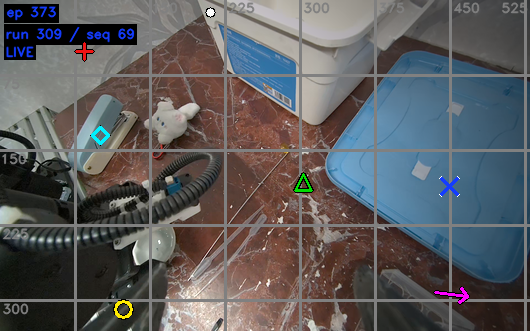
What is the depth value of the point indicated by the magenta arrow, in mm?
222
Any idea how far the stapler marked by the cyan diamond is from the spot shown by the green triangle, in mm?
398
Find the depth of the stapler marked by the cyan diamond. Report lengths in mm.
367
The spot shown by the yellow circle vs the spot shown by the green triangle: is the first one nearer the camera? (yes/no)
Yes
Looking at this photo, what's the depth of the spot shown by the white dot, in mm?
315
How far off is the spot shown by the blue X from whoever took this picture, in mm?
271
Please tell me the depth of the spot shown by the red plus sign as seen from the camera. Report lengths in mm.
505
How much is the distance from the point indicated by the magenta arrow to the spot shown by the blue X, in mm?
131
